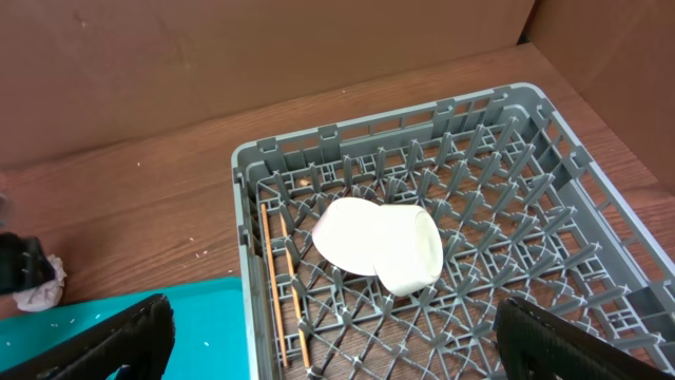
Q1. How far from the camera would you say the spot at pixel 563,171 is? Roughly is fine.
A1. 50 cm.

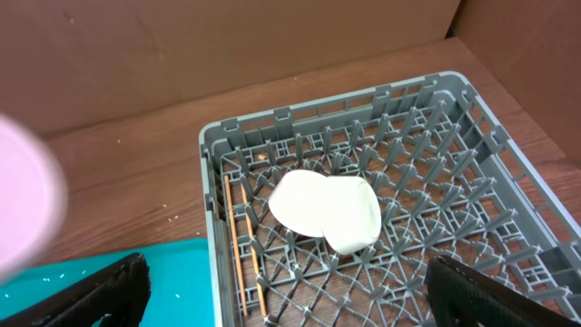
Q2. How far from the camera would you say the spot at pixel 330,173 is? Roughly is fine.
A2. 54 cm.

